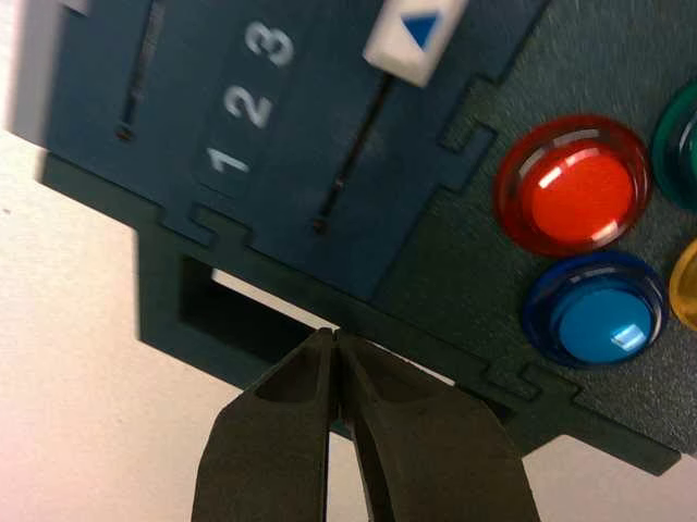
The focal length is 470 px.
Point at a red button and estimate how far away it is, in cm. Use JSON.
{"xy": [572, 185], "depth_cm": 10.3}
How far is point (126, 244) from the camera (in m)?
0.242
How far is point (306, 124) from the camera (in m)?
0.116
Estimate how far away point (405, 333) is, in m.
0.135
